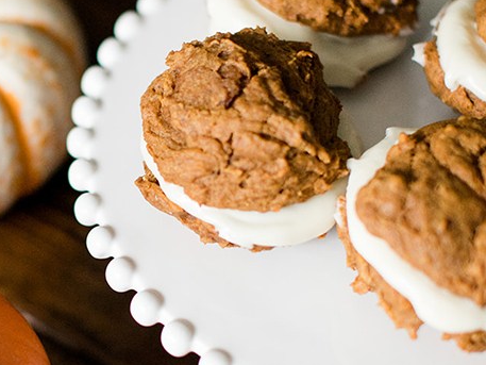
Prompt: Depth to the pumpkin whoopie pie at (245,142), please.
Response: 319 millimeters

Prompt: What depth would a depth sensor at the camera report for pixel (337,76)?
Response: 357 millimeters

Prompt: What is the distance between the camera and pixel (308,133)?
Response: 318 millimeters

Prompt: distance from camera to pixel (323,32)?
Response: 353 millimeters

